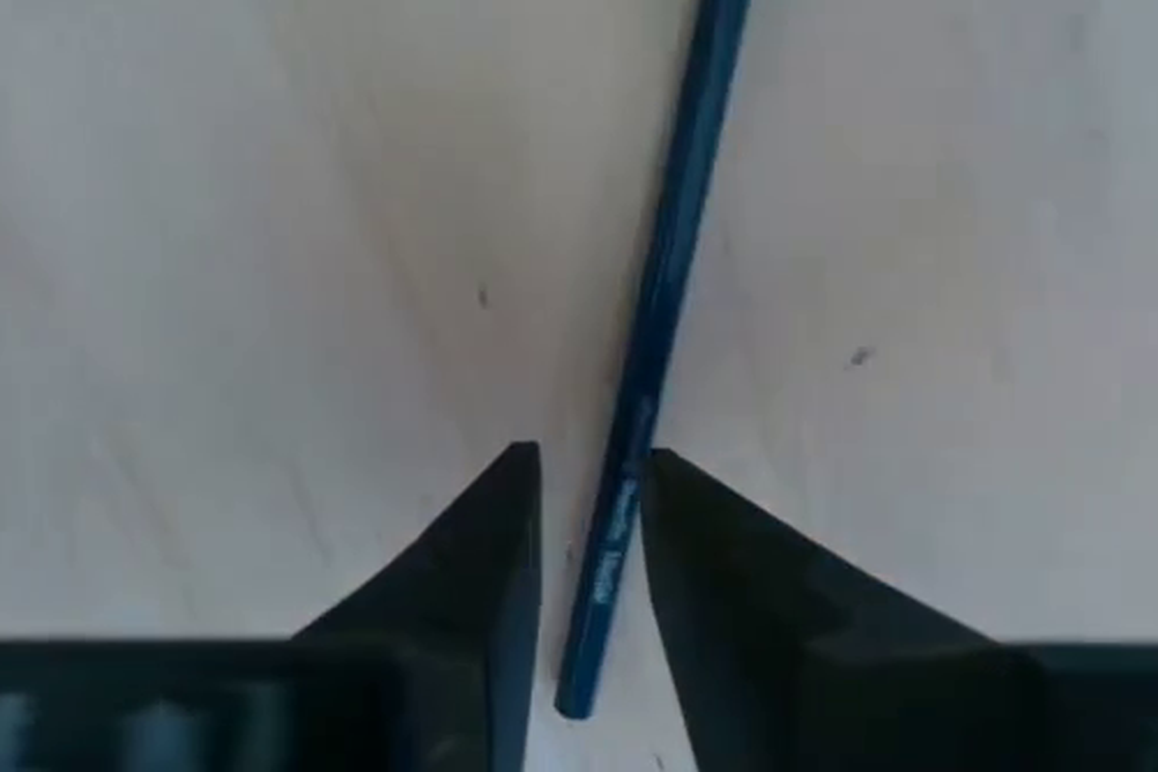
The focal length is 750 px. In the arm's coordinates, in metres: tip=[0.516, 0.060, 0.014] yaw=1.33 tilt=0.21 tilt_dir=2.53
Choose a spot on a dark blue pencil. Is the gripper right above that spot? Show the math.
Dark blue pencil: pixel (657, 308)
Going straight down, the gripper lands at: (584, 457)
Error right in the image ≈ 0.011 m
Error up in the image ≈ 0.024 m
Image right, in the arm's axes = (cos(yaw), sin(yaw)) = (cos(1.33), sin(1.33)) = (0.238, 0.971)
Image up, in the arm's axes = (-sin(yaw), cos(yaw)) = (-0.971, 0.238)
Move = error right · image right + error up · image up = 0.011 · (0.238, 0.971) + 0.024 · (-0.971, 0.238) = (-0.021, 0.016) m
Goal = tip + move = (0.516, 0.060) + (-0.021, 0.016) = (0.495, 0.076) m
Length of the move = √((-0.021)² + 0.016²) = 0.026 m
Lined up (within 0.02 m)? 0.026 ≥ 0.02, so no
